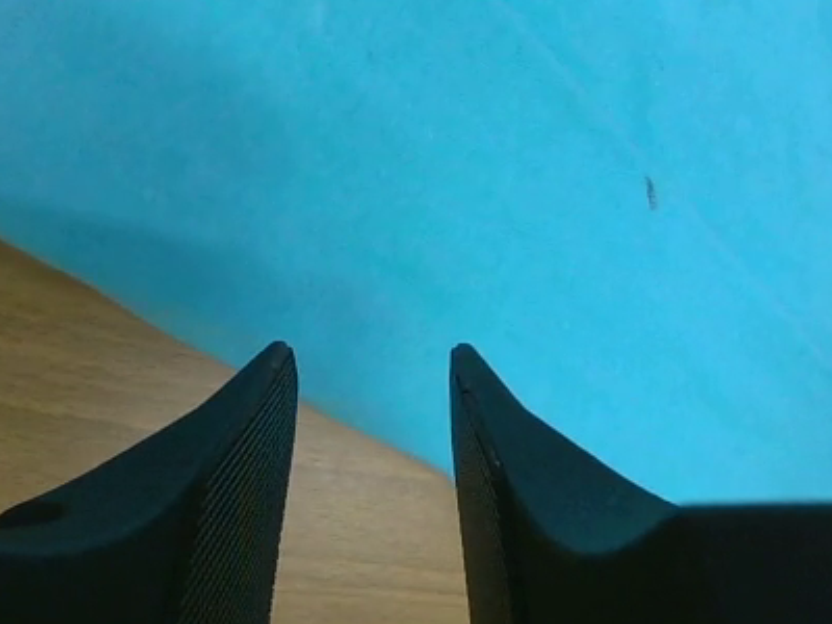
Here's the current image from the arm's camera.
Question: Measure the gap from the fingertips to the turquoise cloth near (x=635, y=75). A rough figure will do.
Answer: 14 centimetres from the fingertips.

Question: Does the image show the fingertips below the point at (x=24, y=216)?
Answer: Yes.

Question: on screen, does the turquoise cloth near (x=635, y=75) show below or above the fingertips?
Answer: The turquoise cloth near (x=635, y=75) appears above the fingertips in the frame.

